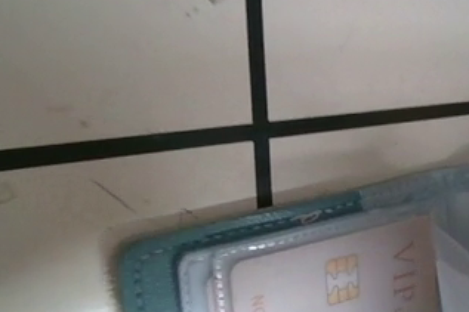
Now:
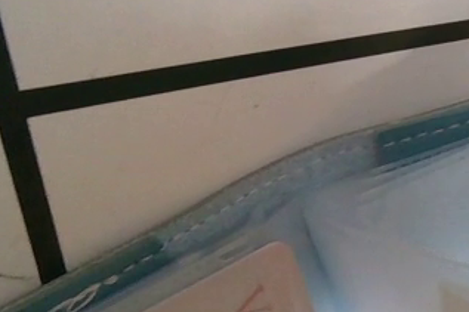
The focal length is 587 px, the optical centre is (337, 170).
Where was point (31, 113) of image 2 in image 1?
[272, 135]
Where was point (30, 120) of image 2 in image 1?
[270, 139]
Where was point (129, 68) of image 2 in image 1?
[327, 113]
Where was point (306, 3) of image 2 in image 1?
[431, 78]
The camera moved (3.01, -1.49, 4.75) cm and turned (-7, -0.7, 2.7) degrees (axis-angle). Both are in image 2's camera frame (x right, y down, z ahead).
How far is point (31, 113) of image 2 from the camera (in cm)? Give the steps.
In image 1: (272, 135)
Lens distortion: small
With the camera's turn undone = (272, 135) rotated by (7, 0.7, -2.7) degrees = (275, 65)
Disparity in x = 275 - 31 = 244 px
Pixels from centre = 275 - 337 = -62 px
Depth = (focal length * move right - pixels from centre * move ahead) / disparity = (587 * 3.01 - (-62) * 4.75) / 244 = (1766.87 - (-294.5)) / 244 = 2061.37 / 244 = 8.4 cm
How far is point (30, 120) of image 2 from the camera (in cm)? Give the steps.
In image 1: (270, 139)
Lens distortion: small
With the camera's turn undone = (270, 139) rotated by (7, 0.7, -2.7) degrees = (273, 69)
Disparity in x = 273 - 30 = 243 px
Pixels from centre = 273 - 337 = -64 px
Depth = (focal length * move right - pixels from centre * move ahead) / disparity = (587 * 3.01 - (-64) * 4.75) / 243 = (1766.87 - (-304)) / 243 = 2070.87 / 243 = 8.5 cm
